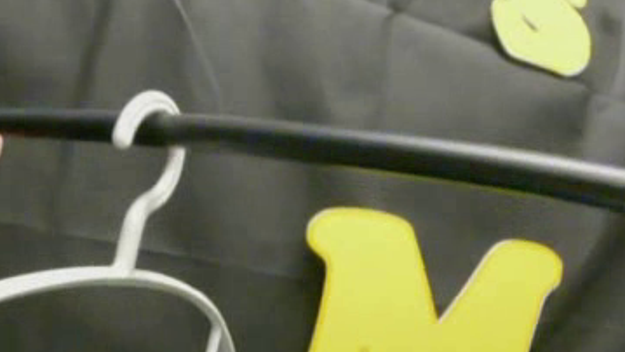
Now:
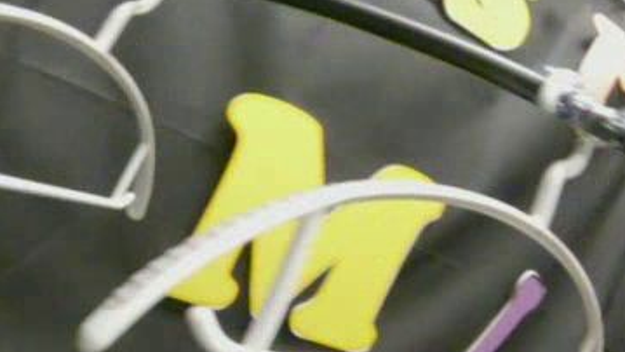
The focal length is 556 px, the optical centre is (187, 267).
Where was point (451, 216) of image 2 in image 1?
[572, 277]
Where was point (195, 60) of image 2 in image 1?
[257, 187]
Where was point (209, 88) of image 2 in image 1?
[282, 214]
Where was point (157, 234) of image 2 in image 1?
out of view
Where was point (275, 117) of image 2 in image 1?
[359, 230]
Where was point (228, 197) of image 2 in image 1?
[330, 330]
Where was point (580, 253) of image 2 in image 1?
out of view
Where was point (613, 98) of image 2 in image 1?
out of view
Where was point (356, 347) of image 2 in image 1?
out of view
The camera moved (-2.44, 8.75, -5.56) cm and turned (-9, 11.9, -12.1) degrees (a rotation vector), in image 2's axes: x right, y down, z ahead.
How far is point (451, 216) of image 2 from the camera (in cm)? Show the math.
In image 1: (572, 277)
Lens distortion: too large to triangulate
Estimated depth ≈ 72.0 cm
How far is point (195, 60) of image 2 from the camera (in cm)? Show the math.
In image 1: (257, 187)
Lens distortion: too large to triangulate
Estimated depth ≈ 57.4 cm
